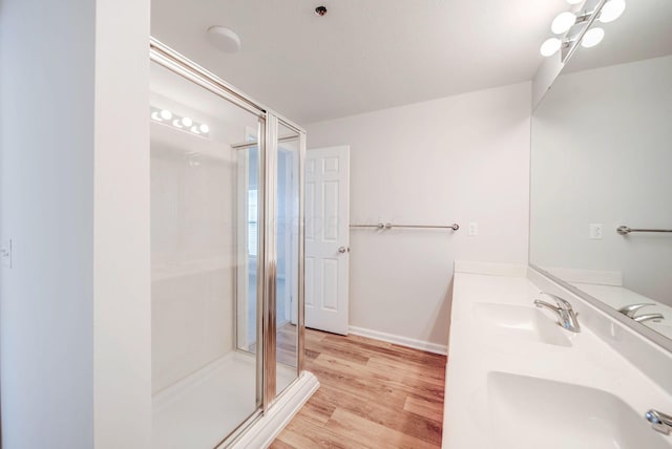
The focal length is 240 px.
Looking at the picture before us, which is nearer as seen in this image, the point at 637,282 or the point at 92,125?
the point at 92,125

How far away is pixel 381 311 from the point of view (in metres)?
2.41

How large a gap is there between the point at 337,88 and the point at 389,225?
4.18 feet

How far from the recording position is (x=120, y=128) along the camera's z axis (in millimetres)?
587

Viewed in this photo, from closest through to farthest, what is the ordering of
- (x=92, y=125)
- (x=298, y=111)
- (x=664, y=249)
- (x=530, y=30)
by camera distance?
(x=92, y=125)
(x=664, y=249)
(x=530, y=30)
(x=298, y=111)

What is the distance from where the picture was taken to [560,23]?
1221 millimetres

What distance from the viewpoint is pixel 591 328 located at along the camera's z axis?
94cm

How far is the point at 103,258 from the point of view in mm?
564

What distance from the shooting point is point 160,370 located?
1525mm

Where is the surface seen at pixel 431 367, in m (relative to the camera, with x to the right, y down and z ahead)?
(0.77, 1.16, 1.97)

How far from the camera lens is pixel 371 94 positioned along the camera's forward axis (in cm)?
209

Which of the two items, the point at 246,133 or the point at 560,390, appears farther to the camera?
the point at 246,133

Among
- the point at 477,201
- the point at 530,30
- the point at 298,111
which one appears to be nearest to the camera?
the point at 530,30

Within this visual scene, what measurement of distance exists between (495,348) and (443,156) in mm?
1752

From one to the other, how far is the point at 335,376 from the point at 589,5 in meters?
2.58

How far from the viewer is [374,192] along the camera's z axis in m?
2.43

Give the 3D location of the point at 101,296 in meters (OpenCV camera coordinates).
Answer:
(-0.54, 0.17, 0.56)

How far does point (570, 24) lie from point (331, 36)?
1.21m

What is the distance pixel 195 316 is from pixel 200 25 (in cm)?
184

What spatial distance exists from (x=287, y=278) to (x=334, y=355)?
2.75ft

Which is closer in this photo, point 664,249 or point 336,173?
point 664,249

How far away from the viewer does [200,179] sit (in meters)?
1.75

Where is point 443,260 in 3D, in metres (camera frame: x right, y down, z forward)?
(0.95, 0.32, 2.16)
